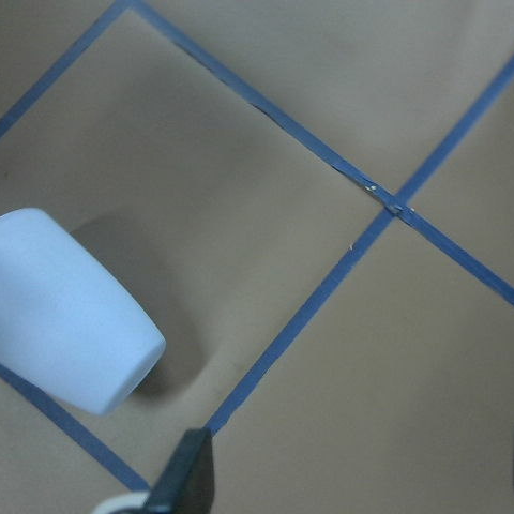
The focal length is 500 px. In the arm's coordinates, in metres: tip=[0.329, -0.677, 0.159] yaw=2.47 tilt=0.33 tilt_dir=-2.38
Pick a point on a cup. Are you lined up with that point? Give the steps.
Cup: pixel (60, 323)
Going straight down, the gripper lands at: (334, 405)
Error right in the picture ≈ -0.145 m
Error up in the picture ≈ 0.048 m
Picture right, in the arm's axes = (cos(yaw), sin(yaw)) = (cos(2.47), sin(2.47)) = (-0.783, 0.622)
Picture up, in the arm's axes = (-sin(yaw), cos(yaw)) = (-0.622, -0.783)
Move = error right × picture right + error up × picture up = -0.145 × (-0.783, 0.622) + 0.048 × (-0.622, -0.783) = (0.084, -0.128) m
Target = tip + move = (0.329, -0.677) + (0.084, -0.128) = (0.413, -0.805) m
Distance to move = √(0.084² + (-0.128)²) = 0.153 m
Lined up (within 0.02 m)? 0.153 ≥ 0.02, so no
